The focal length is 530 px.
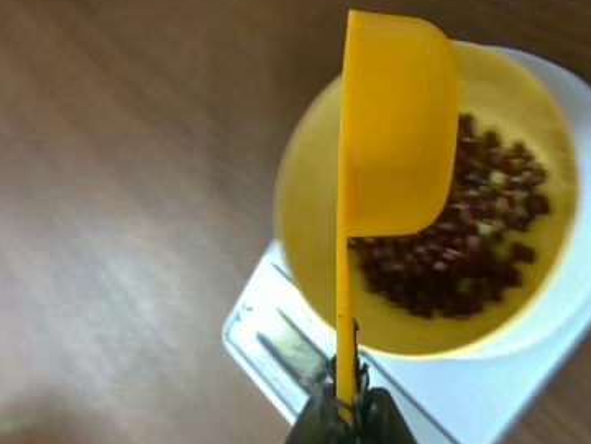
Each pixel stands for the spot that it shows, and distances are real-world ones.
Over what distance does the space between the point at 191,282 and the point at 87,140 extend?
17.0cm

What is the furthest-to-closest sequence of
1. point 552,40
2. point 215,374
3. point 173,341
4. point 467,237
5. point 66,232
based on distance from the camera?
point 66,232 → point 173,341 → point 215,374 → point 552,40 → point 467,237

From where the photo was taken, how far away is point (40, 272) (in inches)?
18.10

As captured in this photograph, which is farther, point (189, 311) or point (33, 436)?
point (33, 436)

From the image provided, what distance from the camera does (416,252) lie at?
0.227 meters

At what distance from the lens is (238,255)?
1.136ft

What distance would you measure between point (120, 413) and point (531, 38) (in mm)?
351

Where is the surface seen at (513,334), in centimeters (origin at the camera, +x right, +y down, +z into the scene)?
(9.0, 4.6, 21.0)

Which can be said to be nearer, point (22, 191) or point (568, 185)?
point (568, 185)

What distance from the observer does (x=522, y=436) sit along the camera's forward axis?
235 millimetres

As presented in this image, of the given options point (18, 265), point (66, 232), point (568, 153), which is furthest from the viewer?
point (18, 265)

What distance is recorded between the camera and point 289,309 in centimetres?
29.3

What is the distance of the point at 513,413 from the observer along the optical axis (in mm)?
220

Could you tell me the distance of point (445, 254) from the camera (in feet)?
0.727

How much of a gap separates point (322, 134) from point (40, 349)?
1.076ft

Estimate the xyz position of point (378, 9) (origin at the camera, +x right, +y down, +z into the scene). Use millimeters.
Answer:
(51, -128, 317)

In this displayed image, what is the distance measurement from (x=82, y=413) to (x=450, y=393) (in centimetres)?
28.5

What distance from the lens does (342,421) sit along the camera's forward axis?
7.9 centimetres

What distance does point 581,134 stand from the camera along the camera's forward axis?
20.4 centimetres

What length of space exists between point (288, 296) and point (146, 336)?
0.443 ft

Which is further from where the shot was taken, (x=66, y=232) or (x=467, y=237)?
(x=66, y=232)

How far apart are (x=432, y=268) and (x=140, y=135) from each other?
276 mm

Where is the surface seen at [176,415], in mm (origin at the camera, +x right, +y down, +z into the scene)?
(-75, 124, 354)
